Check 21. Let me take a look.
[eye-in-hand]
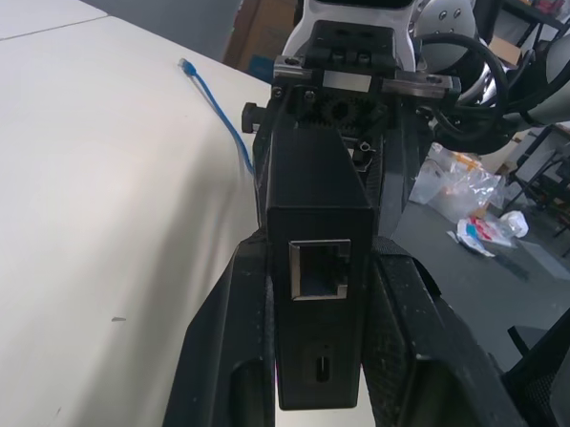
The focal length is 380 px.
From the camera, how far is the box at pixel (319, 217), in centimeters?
It's about 7.2 cm away.
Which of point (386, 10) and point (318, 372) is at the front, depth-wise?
Point (318, 372), by the look of it.
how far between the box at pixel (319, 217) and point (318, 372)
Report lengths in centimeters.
roughly 3.8 cm
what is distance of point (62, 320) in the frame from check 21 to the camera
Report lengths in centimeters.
Depth: 16.7 cm.
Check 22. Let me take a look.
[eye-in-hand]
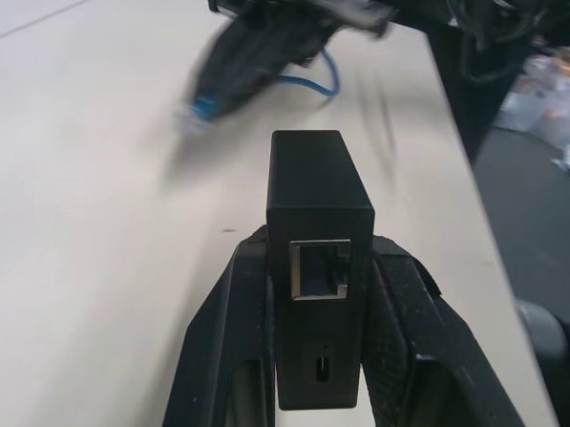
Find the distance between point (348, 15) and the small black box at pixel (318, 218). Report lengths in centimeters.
I'd say 15.7 cm.
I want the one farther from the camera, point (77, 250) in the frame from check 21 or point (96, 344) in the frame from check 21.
Farther: point (77, 250) in the frame from check 21
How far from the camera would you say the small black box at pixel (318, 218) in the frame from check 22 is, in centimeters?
About 7.1 cm.
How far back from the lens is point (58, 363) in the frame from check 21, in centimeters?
The camera is 15.3 cm from point (58, 363) in the frame from check 21.
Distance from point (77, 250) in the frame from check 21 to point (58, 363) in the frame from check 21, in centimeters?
Approximately 6.3 cm.
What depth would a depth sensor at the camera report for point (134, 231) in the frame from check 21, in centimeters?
Maybe 22.5 cm.
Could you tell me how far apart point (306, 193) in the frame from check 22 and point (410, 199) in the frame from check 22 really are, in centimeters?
Roughly 19.1 cm in a straight line.
